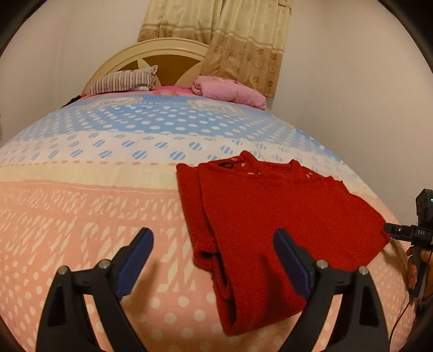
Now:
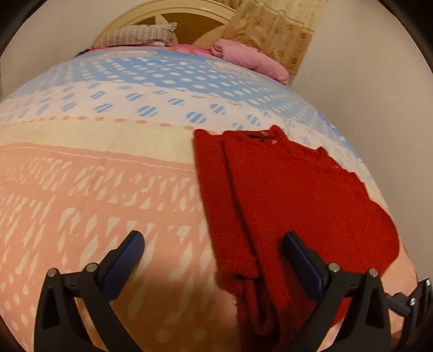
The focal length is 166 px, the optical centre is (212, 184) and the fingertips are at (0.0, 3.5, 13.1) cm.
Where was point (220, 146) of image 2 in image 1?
[196, 175]
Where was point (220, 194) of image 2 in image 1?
[196, 207]
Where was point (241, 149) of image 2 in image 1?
[210, 175]
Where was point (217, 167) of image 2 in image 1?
[194, 190]
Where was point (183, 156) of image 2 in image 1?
[169, 185]
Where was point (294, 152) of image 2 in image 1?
[263, 170]
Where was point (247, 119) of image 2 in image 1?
[221, 150]
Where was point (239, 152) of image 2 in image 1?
[208, 177]
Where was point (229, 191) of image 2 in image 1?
[203, 206]
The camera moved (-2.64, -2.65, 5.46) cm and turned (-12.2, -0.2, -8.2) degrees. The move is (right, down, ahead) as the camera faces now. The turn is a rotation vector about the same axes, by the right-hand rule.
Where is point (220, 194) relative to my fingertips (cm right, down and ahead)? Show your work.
Match in image 1: (196, 207)
Lens distortion: small
With the camera's turn undone = (196, 207) rotated by (12.2, 0.2, 8.2) degrees = (196, 169)
Disparity in y = 169 − 194 = -25 px
Pixels from centre = 169 − 184 = -15 px
Depth = (focal length × move down − pixels from centre × move ahead) ÷ disparity = (166 × (-2.65) − (-15) × 5.46) ÷ (-25) = (-439.9 − (-81.9)) ÷ (-25) = -358 ÷ (-25) = 14.3 cm
Right of the camera = (x − centre x) × depth ÷ focal length = (220 − 212) × 14.3 ÷ 166 = 0.7 cm
Down from the camera = (y − centre y) × depth ÷ focal length = (194 − 184) × 14.3 ÷ 166 = 0.9 cm
Offset = (right, down, depth) − fingertips = (0.7, 0.9, 14.3) − (0.0, 3.5, 13.1) = (0.7, -2.6, 1.2) cm
If I closed now, would that point be between the fingertips? no
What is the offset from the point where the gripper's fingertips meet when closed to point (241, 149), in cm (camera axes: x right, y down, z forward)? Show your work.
Match in image 1: (210, 175)
Lens distortion: small
With the camera's turn undone = (210, 175) rotated by (12.2, 0.2, 8.2) degrees = (214, 139)
Disparity in x = 214 − 241 = -27 px
Pixels from centre = 214 − 212 = 2 px
Depth = (focal length × move right − pixels from centre × move ahead) ÷ disparity = (166 × (-2.64) − 2 × 5.46) ÷ (-27) = (-438.24 − 10.92) ÷ (-27) = -449.16 ÷ (-27) = 16.6 cm
Right of the camera = (x − centre x) × depth ÷ focal length = (241 − 212) × 16.6 ÷ 166 = 2.9 cm
Down from the camera = (y − centre y) × depth ÷ focal length = (149 − 184) × 16.6 ÷ 166 = -3.5 cm
Offset = (right, down, depth) − fingertips = (2.9, -3.5, 16.6) − (0.0, 3.5, 13.1) = (2.9, -7.0, 3.5) cm
If I closed now, would that point be between the fingertips? no
